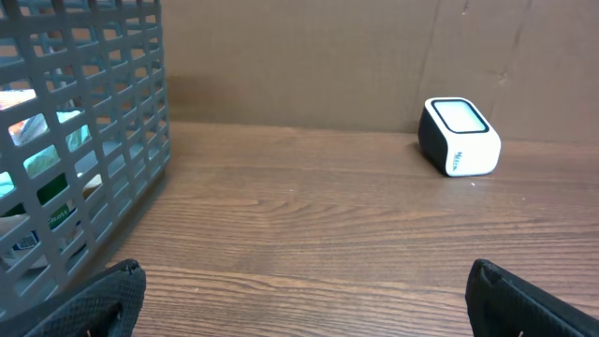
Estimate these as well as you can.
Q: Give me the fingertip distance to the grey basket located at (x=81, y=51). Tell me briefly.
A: Distance is 244 mm.
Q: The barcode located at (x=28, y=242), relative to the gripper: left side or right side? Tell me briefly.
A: For the barcode located at (x=28, y=242), it's left.
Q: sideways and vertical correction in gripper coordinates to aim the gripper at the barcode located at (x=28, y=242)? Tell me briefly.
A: It's 187 mm to the left and 64 mm down.
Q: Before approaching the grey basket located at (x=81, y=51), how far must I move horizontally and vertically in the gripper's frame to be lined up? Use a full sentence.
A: Move the gripper 165 mm to the left and 52 mm up.
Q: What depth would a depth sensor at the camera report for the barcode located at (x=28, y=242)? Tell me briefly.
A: About 207 mm.
